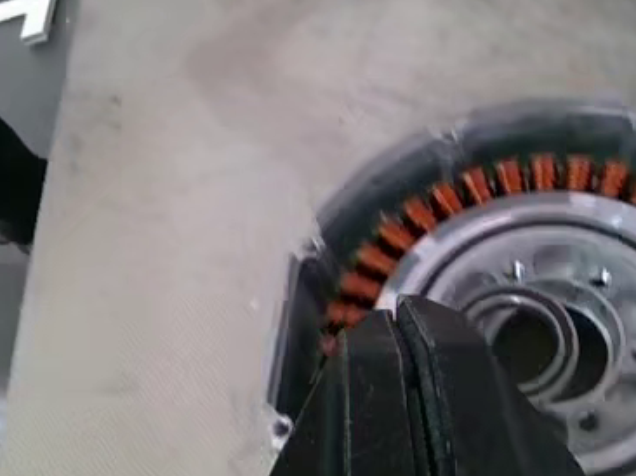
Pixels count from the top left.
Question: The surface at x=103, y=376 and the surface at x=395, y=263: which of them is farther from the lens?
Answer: the surface at x=103, y=376

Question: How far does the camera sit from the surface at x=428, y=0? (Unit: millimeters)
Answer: 209 mm

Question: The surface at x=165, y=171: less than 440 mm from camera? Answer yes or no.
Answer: yes

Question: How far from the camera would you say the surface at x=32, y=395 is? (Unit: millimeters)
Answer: 171 mm

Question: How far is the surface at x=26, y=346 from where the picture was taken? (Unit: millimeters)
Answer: 180 mm

